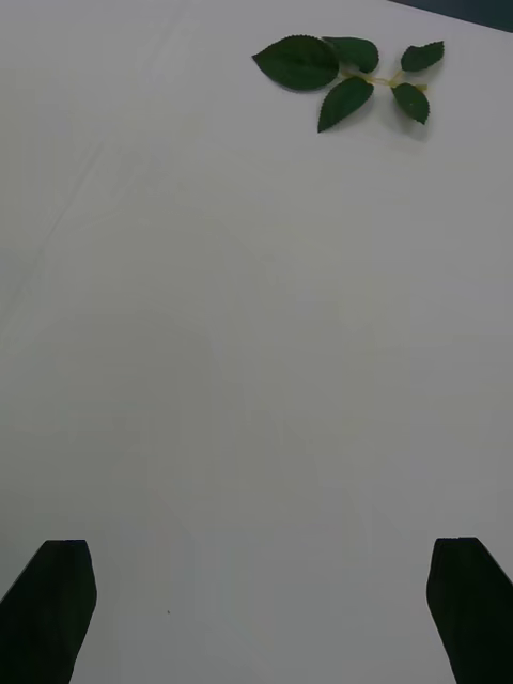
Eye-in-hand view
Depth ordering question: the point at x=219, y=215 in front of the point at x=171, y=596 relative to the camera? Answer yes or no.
No.
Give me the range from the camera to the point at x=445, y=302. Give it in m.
Roughly 0.309 m from the viewpoint.
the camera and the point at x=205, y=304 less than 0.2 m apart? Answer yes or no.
No.
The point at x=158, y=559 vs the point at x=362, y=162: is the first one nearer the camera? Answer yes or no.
Yes.
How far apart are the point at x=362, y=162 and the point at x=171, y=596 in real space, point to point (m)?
It comes to 0.354 m.
